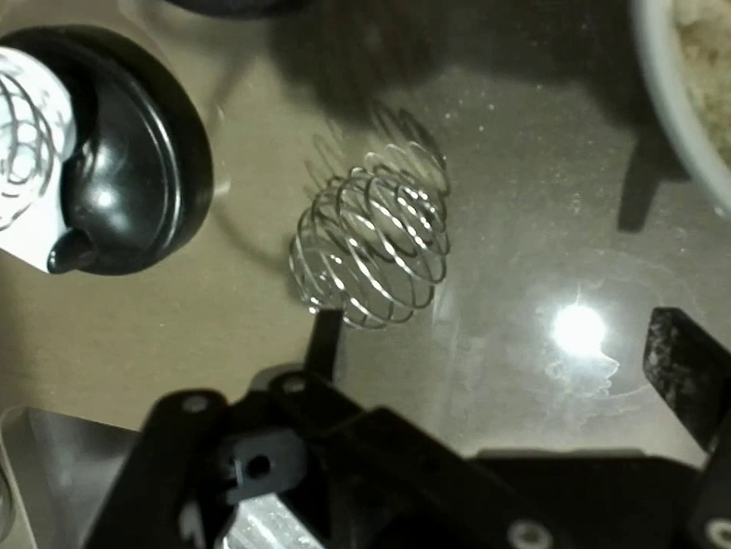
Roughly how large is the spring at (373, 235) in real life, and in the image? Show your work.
Real span: about 6.1 cm
Edges: (295, 235), (447, 235)
Span in pixels = 447 - 295 = 152 px
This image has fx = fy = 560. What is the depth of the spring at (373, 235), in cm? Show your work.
Distance from the camera = focal length * real span / span in pixels = 560 * 6.1 / 152 = 22.5 cm
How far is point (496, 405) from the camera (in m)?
0.236
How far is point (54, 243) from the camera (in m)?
0.199
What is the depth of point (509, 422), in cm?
23.8
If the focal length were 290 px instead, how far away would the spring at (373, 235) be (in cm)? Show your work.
Distance from the camera = focal length * real span / span in pixels = 290 * 6.1 / 152 = 11.6 cm
